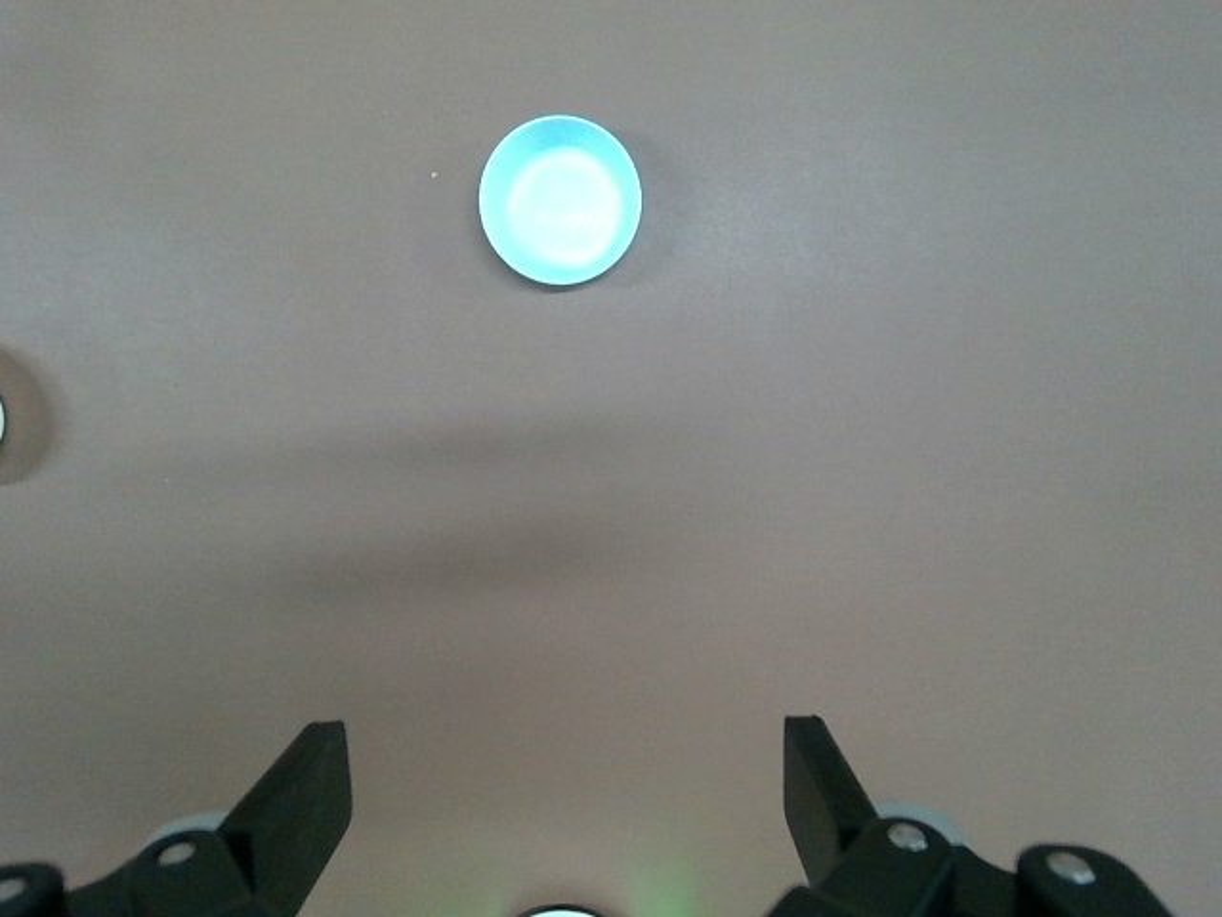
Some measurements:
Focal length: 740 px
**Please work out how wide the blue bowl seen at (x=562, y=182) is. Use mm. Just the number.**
121

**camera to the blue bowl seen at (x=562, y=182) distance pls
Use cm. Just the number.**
57.8

